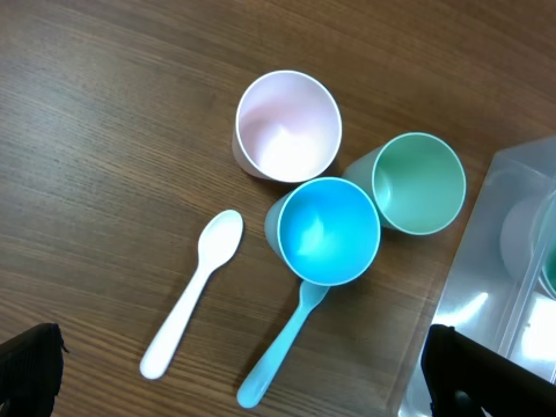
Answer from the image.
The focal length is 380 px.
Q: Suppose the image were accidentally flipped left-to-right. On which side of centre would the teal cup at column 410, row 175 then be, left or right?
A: left
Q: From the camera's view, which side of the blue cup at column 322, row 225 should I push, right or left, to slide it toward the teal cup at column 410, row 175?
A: left
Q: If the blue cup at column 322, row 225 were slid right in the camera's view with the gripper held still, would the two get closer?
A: no
